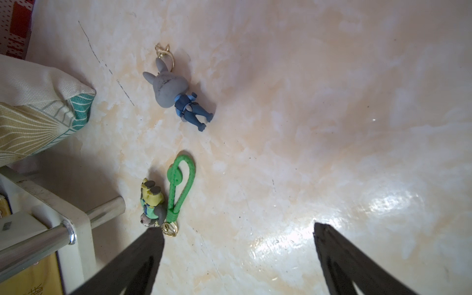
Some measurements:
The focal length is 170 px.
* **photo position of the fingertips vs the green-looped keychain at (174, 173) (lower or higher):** lower
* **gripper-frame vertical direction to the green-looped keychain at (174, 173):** down
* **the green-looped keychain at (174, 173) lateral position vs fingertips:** left by 78 mm
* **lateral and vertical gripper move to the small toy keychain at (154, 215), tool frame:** left by 107 mm / down by 82 mm
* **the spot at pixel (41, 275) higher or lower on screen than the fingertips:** lower
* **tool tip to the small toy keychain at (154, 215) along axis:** 88 mm
